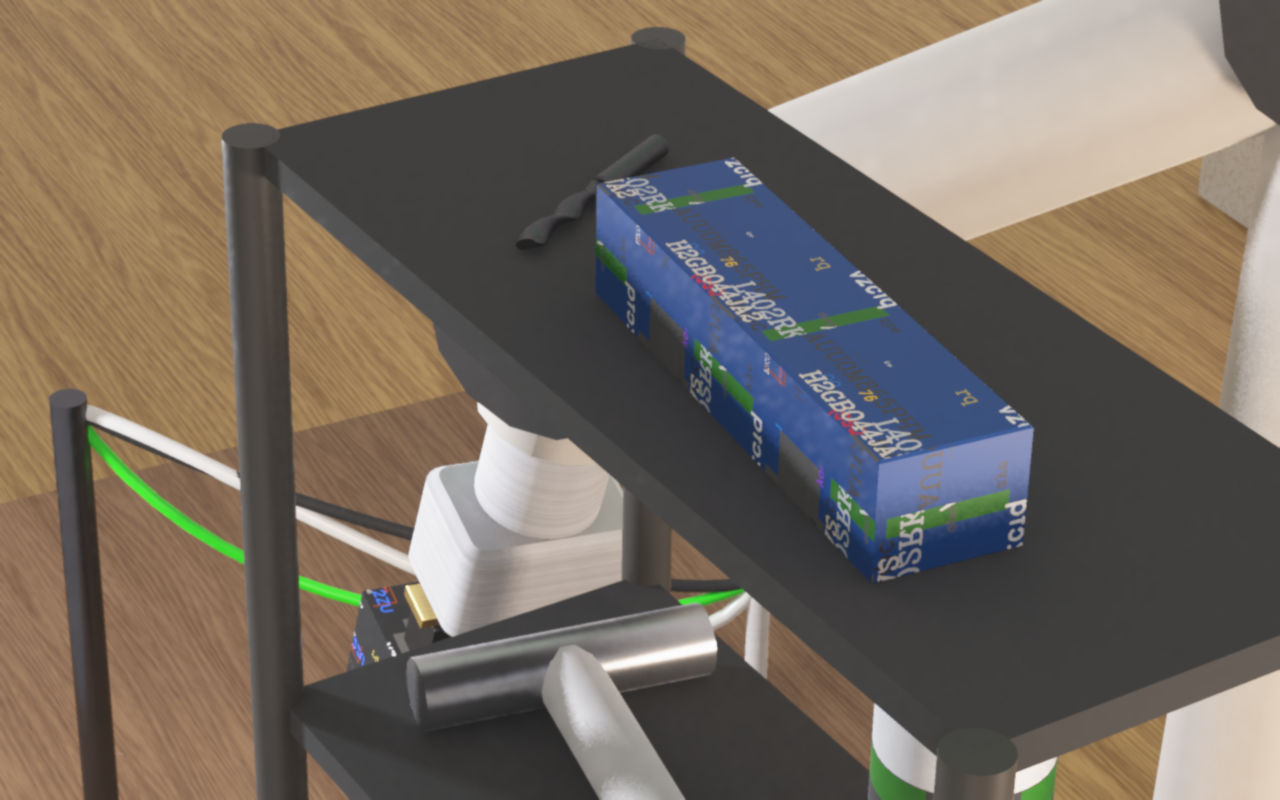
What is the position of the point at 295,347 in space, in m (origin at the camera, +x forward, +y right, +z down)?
(3.957, -0.427, -0.065)

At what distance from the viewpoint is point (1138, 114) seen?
1.11 meters

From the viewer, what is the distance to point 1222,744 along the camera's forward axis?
1227 millimetres

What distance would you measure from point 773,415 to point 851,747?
1.08 meters

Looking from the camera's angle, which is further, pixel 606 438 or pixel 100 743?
pixel 100 743

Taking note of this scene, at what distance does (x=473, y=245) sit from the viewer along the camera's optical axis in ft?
3.24

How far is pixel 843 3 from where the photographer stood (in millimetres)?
4915

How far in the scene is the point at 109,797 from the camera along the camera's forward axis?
5.697ft

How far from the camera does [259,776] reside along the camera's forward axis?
1.18m

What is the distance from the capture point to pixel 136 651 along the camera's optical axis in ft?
6.53

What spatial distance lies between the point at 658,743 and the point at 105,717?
64.0cm

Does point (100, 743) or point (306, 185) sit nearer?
point (306, 185)

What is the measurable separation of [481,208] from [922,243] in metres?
0.14

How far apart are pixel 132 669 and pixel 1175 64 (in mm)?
1044

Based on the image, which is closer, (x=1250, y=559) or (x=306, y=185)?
(x=1250, y=559)

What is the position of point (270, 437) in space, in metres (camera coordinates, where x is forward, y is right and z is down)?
(1.100, -0.127, 0.013)

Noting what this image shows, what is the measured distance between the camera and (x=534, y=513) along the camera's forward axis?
1324mm
